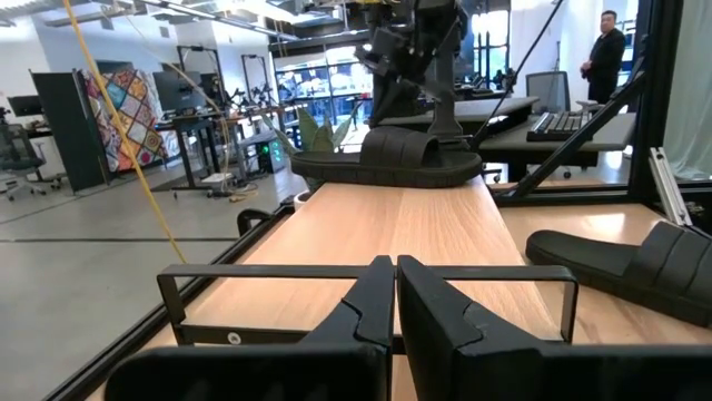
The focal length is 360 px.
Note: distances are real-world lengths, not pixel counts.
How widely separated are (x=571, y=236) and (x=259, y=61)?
517.0cm

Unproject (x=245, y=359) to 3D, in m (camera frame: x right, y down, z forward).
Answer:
(-0.011, 0.015, 0.035)

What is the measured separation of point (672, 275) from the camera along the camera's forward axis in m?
0.371

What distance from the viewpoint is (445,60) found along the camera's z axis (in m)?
0.509

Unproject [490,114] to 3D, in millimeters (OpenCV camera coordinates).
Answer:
(393, -269, 1074)

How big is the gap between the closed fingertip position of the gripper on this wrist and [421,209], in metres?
0.253

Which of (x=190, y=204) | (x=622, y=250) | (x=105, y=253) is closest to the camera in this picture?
(x=622, y=250)

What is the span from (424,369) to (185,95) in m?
4.686

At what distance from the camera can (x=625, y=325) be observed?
0.367 metres

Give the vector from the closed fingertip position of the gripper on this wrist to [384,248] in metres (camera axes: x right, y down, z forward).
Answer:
(0.010, 0.017, 0.180)

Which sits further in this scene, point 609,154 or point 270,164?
point 270,164

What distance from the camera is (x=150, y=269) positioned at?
99.77 inches

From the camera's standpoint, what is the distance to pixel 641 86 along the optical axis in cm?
61.5

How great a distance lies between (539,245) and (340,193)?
28.6cm

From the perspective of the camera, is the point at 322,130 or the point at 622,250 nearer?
the point at 622,250

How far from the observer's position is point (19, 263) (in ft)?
9.329

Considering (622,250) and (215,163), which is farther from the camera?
(215,163)

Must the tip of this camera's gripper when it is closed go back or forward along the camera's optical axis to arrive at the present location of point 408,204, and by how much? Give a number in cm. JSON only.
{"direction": "forward", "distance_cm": 26.3}

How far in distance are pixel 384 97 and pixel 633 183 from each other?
499 mm

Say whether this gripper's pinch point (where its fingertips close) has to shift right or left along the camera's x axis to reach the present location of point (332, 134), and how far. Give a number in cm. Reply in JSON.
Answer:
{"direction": "left", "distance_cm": 5.7}

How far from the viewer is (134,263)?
8.657 feet

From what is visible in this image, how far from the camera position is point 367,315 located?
0.067 metres

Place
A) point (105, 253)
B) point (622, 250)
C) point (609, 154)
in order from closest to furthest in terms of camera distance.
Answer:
point (622, 250), point (609, 154), point (105, 253)

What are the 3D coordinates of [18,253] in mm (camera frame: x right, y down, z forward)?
(-2923, 424, 3057)

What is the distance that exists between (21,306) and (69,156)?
3351mm

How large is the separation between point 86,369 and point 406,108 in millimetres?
510

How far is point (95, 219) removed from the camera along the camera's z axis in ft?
12.192
